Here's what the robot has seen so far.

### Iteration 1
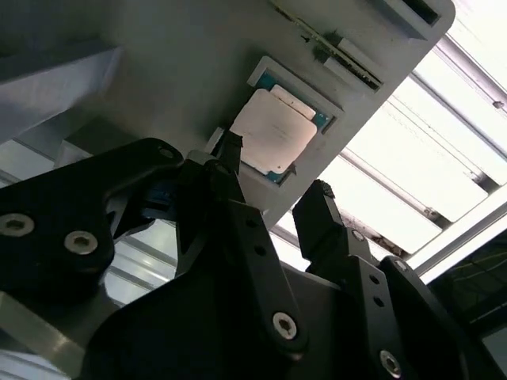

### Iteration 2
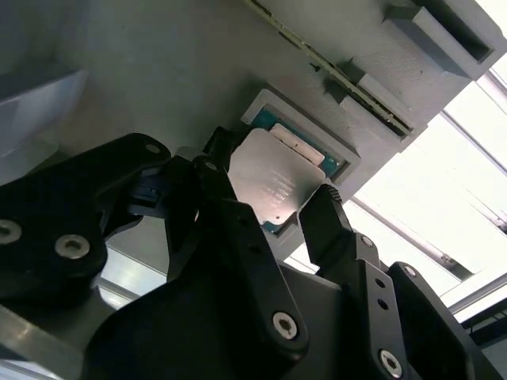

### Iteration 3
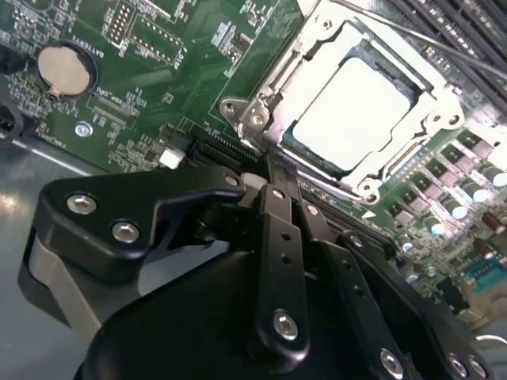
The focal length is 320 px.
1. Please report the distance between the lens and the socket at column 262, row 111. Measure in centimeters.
14.2 centimeters
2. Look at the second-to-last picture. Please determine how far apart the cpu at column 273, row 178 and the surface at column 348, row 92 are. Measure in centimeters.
5.0 centimeters
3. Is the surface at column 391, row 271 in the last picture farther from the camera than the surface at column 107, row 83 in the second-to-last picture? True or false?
False
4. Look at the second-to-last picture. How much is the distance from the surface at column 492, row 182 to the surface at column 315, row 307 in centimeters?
15.1 centimeters
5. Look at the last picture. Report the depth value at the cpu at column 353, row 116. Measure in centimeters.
14.4 centimeters
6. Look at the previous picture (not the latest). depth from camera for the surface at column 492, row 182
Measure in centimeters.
17.1 centimeters
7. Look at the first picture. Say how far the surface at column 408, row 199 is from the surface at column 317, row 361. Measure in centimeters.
19.1 centimeters
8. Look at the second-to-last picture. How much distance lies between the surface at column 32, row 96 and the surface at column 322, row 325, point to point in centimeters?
12.4 centimeters
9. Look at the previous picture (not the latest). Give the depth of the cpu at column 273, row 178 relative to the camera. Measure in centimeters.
14.8 centimeters
